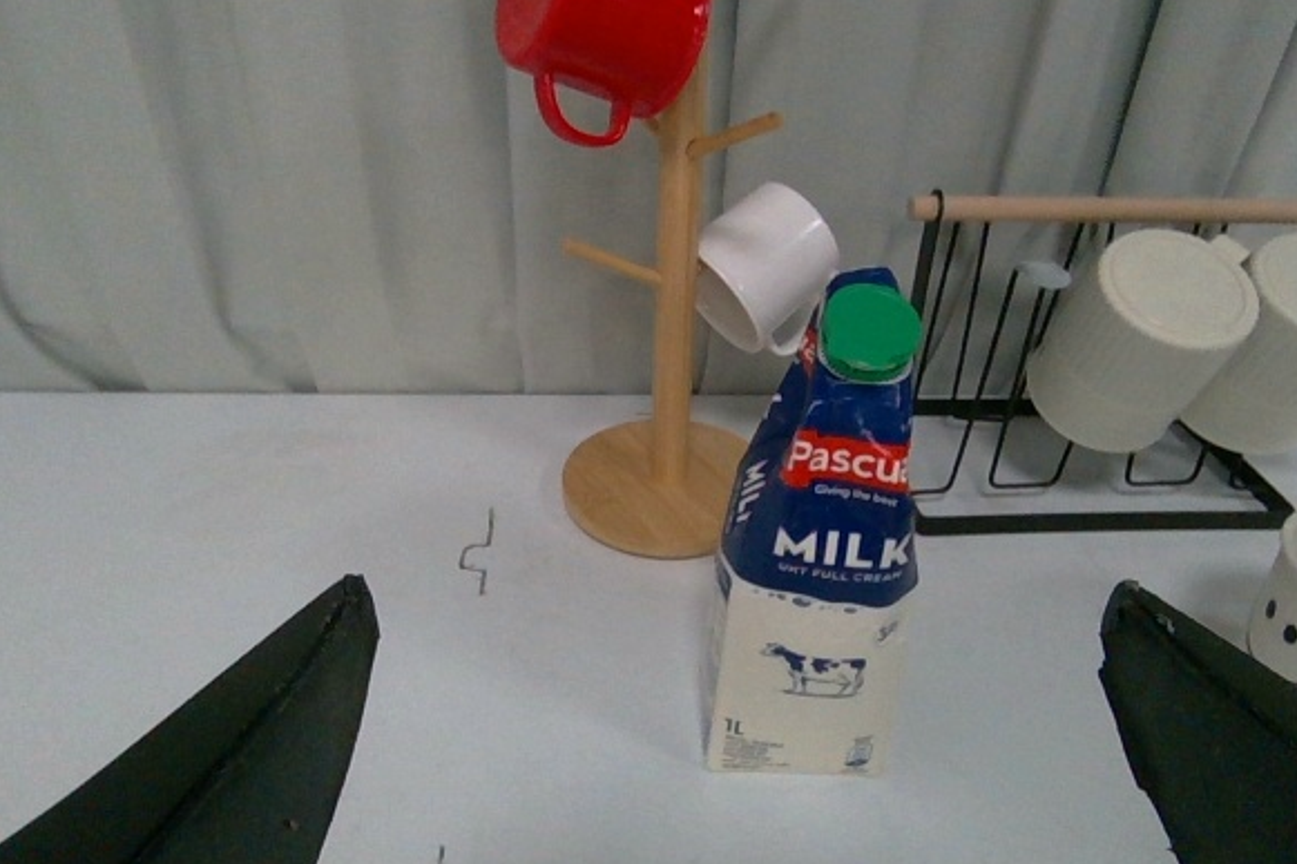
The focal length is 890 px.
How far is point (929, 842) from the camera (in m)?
0.350
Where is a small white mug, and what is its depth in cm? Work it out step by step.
Location: (1159, 313)
Endpoints: (1057, 430), (1223, 238)
Apparent span = sqrt((1223 - 1057)^2 + (430 - 238)^2) = 254 px
Actual span: about 12.6 cm
Distance = focal length * actual span / apparent span = 890 * 12.6 / 254 = 44.1 cm
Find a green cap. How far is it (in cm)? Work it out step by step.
Location: (871, 329)
Endpoints: (820, 332), (920, 332)
Apparent span = 920 - 820 = 100 px
Actual span: about 3.0 cm
Distance = focal length * actual span / apparent span = 890 * 3.0 / 100 = 26.7 cm
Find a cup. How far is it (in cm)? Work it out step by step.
Location: (603, 7)
Endpoints: (499, 2), (692, 65)
Apparent span = sqrt((692 - 499)^2 + (65 - 2)^2) = 203 px
Actual span: about 8.5 cm
Distance = focal length * actual span / apparent span = 890 * 8.5 / 203 = 37.3 cm
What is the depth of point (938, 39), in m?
0.491
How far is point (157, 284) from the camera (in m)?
0.552
